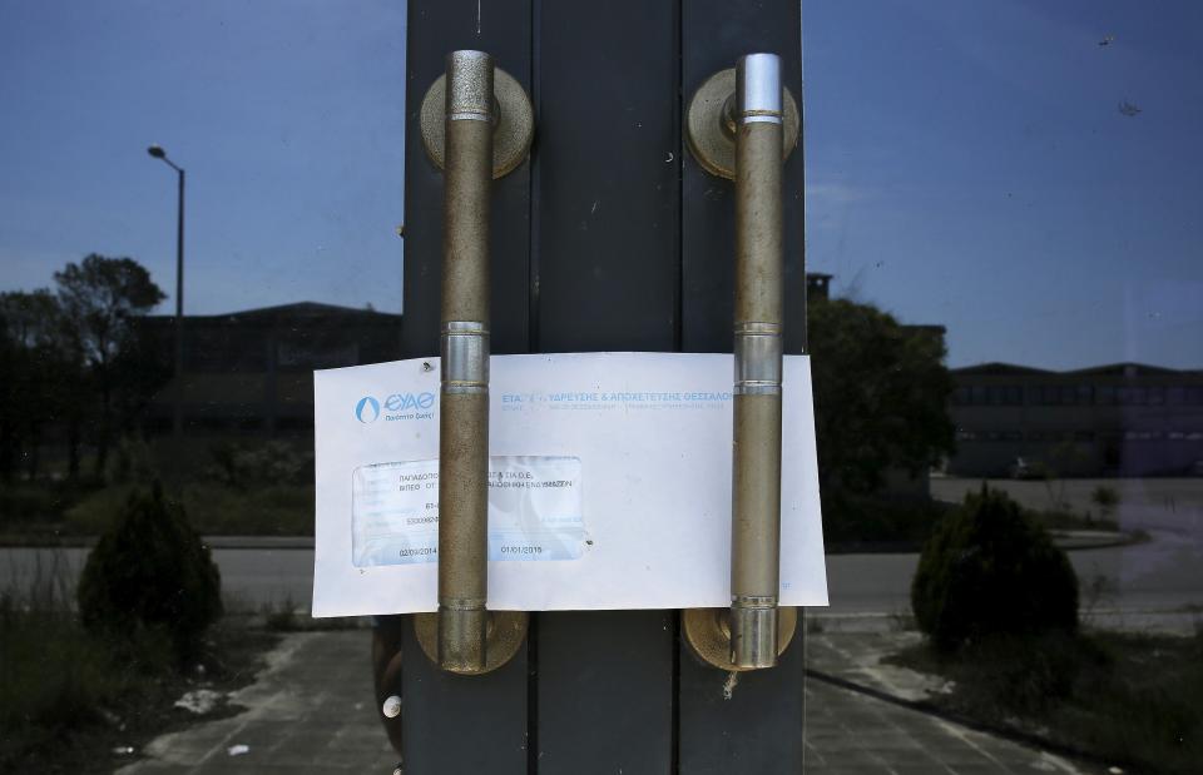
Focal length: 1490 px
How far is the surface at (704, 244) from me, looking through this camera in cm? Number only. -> 68.3
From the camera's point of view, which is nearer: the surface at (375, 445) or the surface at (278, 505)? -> surface at (375, 445)
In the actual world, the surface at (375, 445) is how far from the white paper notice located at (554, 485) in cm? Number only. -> 8.8
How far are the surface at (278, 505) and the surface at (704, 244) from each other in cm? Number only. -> 43.2
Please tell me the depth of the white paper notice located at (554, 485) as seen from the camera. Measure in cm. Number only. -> 67.1
